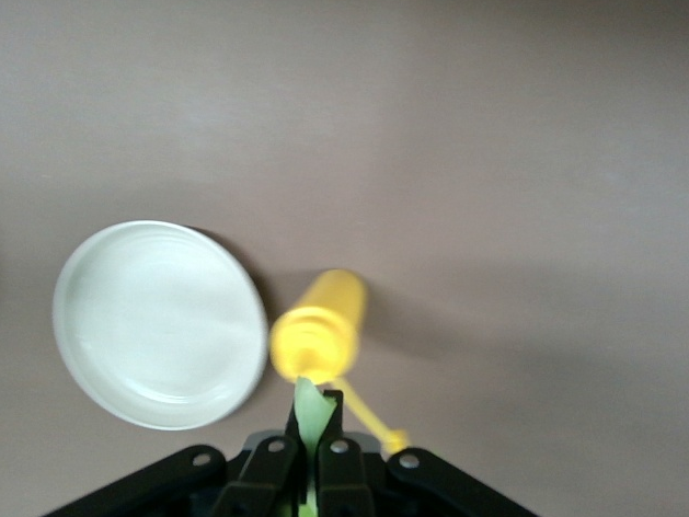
- What's the camera depth reading for point (375, 60)?
- Roughly 34.5 cm from the viewpoint.
- What's the distance to point (414, 187) from the camera position?
- Somewhere near 35.8 cm.
- Please determine how far apart point (117, 367) and the leaf at pixel (310, 409) are.
- Just about 34.4 cm.
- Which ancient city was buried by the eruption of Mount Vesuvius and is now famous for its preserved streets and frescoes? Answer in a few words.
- The Roman city of Pompeii
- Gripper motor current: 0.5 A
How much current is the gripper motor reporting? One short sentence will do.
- The gripper motor current is 0.5 A.
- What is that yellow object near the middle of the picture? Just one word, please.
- Bottle
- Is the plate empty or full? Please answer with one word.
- Empty
- Point (428, 387) closer than the leaf at pixel (310, 409)? (yes/no)
- no
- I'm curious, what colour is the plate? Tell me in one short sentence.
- The plate is white.
